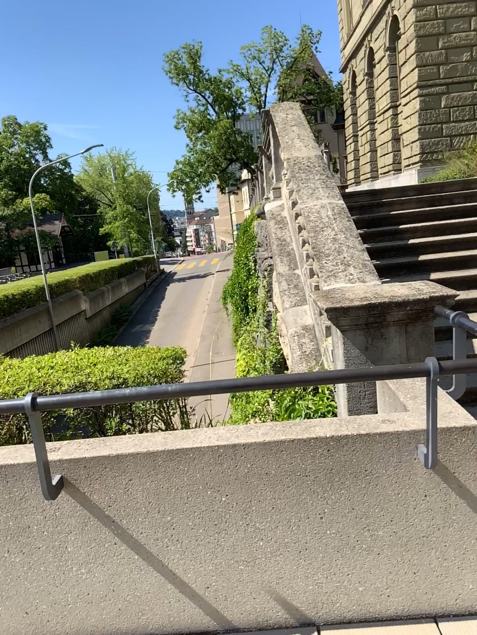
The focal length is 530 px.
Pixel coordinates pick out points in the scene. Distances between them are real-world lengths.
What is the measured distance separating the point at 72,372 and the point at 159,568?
1.38 m

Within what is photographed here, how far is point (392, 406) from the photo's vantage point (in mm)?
2246

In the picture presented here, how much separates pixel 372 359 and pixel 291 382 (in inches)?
54.3

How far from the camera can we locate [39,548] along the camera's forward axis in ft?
6.67

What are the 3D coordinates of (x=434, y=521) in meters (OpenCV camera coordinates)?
(0.74, 0.79, 1.99)

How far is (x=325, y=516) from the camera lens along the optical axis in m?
1.98

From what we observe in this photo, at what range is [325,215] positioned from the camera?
3.80 meters

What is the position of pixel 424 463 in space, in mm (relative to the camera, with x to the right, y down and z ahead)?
(683, 560, 1928)

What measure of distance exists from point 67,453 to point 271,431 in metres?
0.77

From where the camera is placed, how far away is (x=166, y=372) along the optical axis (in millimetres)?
3016

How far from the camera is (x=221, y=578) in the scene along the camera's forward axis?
204cm

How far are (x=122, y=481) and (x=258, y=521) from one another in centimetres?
53

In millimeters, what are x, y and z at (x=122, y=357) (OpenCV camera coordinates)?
(-661, 267, 3023)

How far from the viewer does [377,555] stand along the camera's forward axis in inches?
79.2

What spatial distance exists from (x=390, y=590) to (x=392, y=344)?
1172 mm

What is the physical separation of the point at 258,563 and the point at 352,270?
1827 mm

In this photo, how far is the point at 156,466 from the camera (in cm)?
197

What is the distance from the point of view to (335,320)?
272 centimetres
